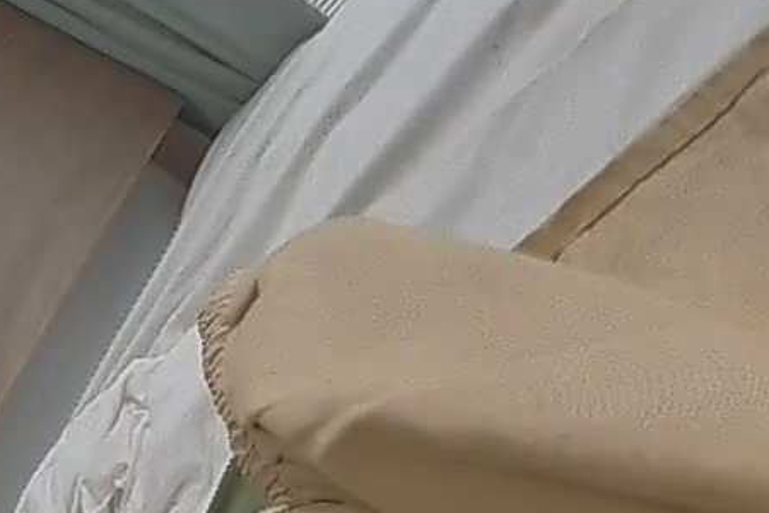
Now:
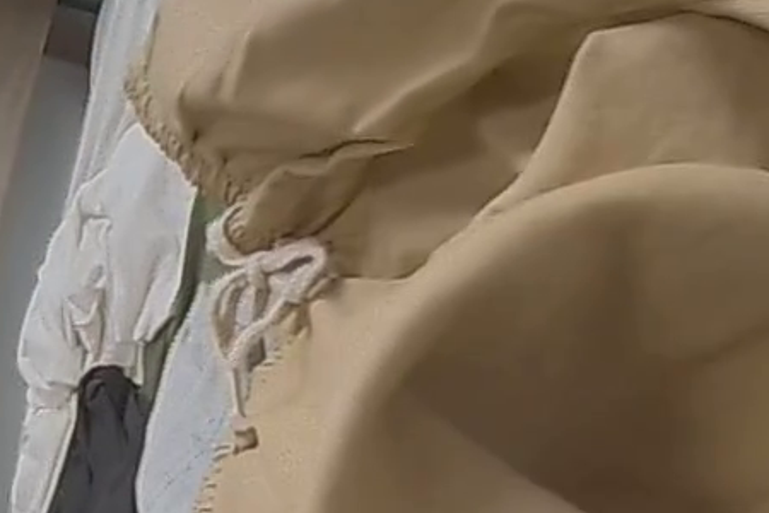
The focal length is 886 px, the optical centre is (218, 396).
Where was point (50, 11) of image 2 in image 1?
[168, 122]
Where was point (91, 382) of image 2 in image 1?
out of view
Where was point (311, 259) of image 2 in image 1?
out of view
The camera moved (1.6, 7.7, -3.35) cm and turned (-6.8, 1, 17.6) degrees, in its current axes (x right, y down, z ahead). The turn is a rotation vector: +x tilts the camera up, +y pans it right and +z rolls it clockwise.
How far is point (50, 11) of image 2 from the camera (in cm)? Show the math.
In image 1: (168, 122)
Lens distortion: too large to triangulate
Depth ≈ 134.9 cm
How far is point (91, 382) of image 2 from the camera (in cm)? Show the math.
In image 1: out of view, so can't triangulate
Depth ≈ 53.7 cm
